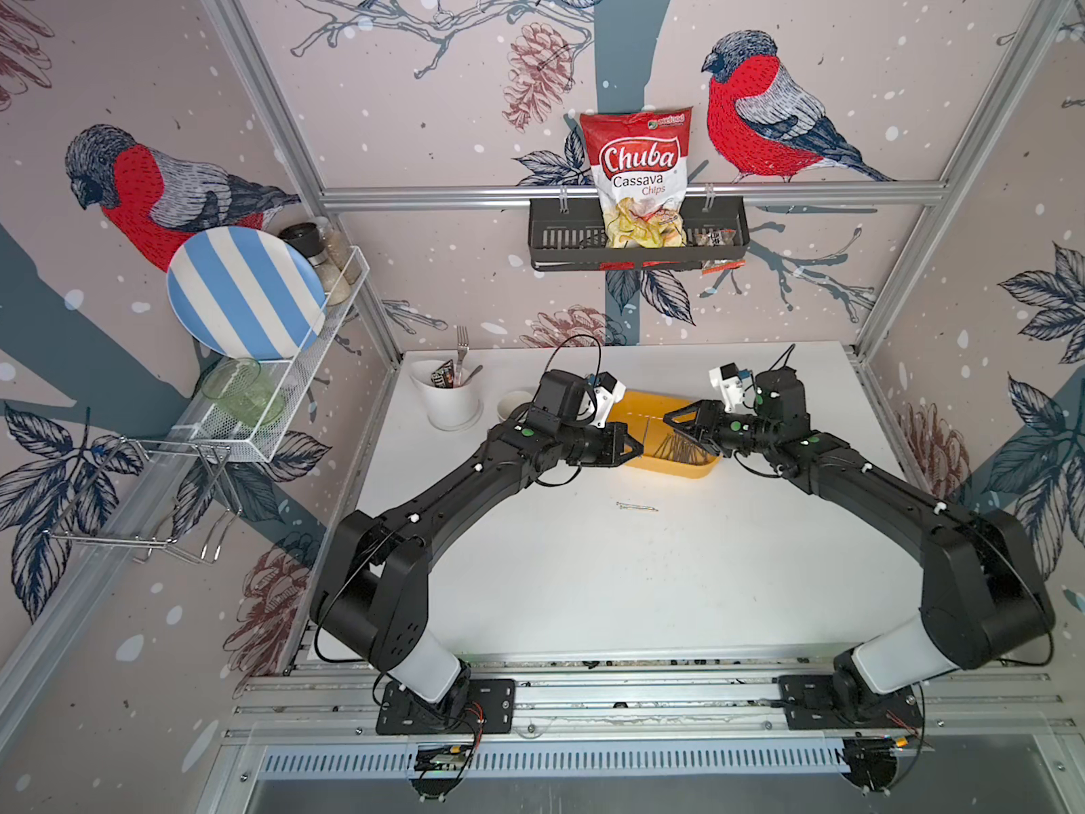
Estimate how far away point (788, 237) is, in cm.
106.1
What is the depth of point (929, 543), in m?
0.460
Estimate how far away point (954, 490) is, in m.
0.972
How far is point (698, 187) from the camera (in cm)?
93.6
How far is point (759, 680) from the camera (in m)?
0.781
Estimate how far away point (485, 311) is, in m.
1.202
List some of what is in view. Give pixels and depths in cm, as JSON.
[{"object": "red Chuba chips bag", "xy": [645, 206], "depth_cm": 86.9}, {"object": "metal fork", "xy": [460, 333], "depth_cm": 107.3}, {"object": "white utensil holder cup", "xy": [449, 406], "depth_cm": 102.1}]
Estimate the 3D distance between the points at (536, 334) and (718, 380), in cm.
57.6
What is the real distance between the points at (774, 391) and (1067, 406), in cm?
45.2
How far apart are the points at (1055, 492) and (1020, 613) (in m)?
0.430
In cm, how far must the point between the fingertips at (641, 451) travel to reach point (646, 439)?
2.8
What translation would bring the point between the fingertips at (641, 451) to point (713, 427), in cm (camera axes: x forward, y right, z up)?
-7.5, 10.2, 4.6
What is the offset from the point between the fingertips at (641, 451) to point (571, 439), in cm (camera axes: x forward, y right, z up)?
-11.3, -11.0, 3.1
